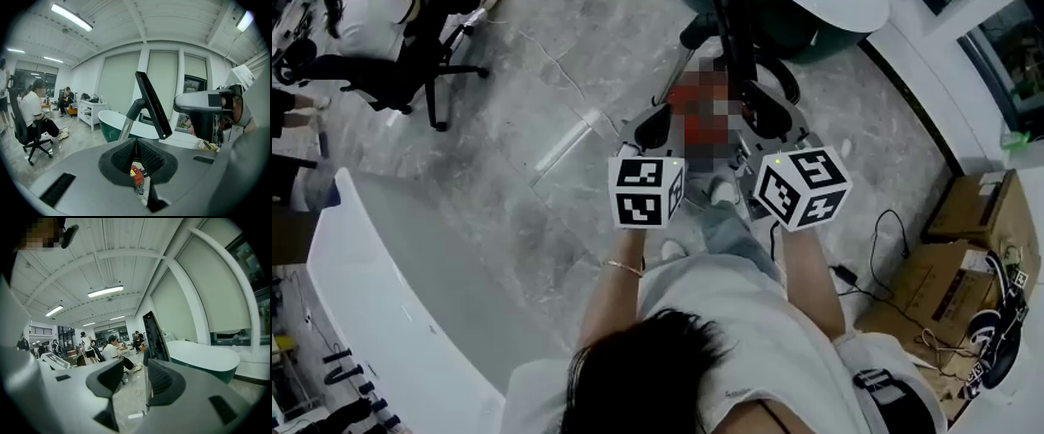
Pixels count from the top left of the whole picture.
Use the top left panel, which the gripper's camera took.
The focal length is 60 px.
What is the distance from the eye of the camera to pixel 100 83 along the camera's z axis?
2.168 metres

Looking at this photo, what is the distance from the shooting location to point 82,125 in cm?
157.8

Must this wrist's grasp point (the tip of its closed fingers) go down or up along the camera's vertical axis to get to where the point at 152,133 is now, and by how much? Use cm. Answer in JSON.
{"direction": "down", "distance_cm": 46.1}

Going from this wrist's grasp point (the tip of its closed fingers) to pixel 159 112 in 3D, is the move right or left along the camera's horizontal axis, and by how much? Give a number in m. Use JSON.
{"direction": "right", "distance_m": 0.068}

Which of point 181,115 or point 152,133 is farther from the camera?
point 181,115

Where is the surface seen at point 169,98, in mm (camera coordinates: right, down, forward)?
(811, -196, 1423)

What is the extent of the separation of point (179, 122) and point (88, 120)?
2.517m

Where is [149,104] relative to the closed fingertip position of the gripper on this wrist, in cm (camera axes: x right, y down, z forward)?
(3.4, -6.2, 8.5)

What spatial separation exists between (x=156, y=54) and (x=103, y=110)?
206.3 cm

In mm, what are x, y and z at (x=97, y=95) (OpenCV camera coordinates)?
(-1480, -457, 2196)

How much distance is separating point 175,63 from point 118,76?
1.681 m

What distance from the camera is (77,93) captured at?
2571 millimetres

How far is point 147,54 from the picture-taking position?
142.1 centimetres

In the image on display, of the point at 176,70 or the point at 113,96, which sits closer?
the point at 176,70

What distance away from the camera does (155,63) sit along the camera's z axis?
58.81 inches

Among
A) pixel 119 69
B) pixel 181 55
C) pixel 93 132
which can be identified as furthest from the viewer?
pixel 119 69

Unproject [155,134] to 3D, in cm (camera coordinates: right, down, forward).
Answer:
(35.2, 50.7, 110.3)

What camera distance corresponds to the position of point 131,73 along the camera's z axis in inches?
68.27

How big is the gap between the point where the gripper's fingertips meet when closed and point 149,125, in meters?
1.327

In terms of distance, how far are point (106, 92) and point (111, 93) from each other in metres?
0.244

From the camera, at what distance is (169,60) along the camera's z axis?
1359 millimetres

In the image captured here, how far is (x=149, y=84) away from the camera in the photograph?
9.18 inches

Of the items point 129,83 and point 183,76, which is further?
point 129,83

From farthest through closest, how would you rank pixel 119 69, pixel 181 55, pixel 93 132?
pixel 119 69 → pixel 93 132 → pixel 181 55

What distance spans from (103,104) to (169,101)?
5.806 ft

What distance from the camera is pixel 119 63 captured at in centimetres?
187.0

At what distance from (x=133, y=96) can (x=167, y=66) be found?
1.182m
